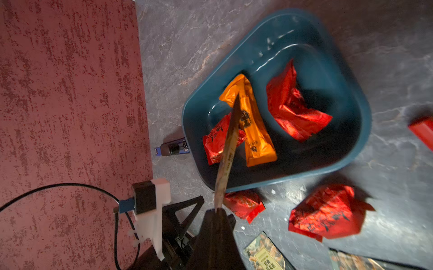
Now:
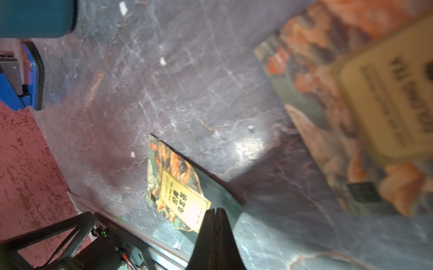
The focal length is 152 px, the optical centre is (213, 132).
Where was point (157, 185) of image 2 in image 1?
[255, 250]
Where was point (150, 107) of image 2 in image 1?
[269, 224]
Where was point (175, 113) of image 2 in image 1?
[283, 236]
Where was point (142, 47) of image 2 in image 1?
[277, 208]
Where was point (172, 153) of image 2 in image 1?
[273, 245]
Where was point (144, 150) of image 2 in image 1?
[254, 232]
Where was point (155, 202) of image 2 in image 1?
[249, 256]
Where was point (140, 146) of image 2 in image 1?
[252, 229]
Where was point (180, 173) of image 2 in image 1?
[275, 256]
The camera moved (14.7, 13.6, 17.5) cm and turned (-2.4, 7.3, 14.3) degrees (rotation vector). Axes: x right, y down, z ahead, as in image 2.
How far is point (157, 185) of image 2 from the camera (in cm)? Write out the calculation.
In image 1: (255, 250)
Lens distortion: small, but non-square pixels can throw off triangulation
Depth by eye: about 14.5 cm
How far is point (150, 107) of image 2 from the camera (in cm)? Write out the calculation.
In image 1: (269, 224)
Lens distortion: small, but non-square pixels can throw off triangulation
Depth by eye: about 11.7 cm
